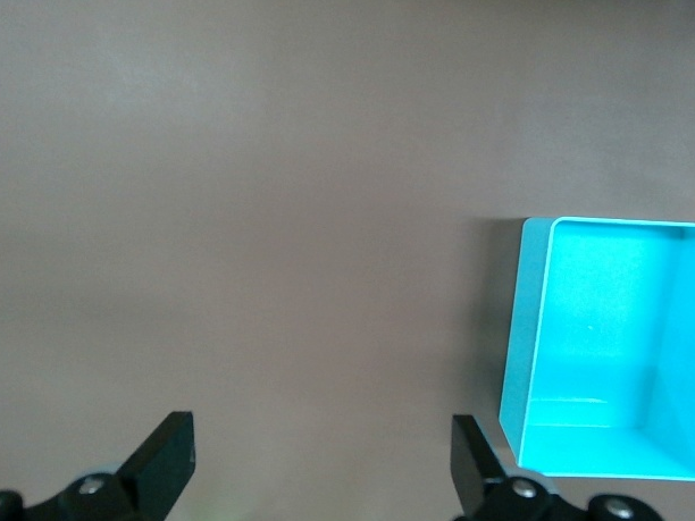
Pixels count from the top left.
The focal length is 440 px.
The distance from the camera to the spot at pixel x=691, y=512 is 0.66 m.
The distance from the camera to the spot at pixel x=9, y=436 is 0.63 m.
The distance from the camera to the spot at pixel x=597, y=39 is 0.53 m.
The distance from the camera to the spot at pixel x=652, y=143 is 0.55 m.
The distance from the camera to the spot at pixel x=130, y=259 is 0.58 m.
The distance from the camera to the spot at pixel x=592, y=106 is 0.54 m.
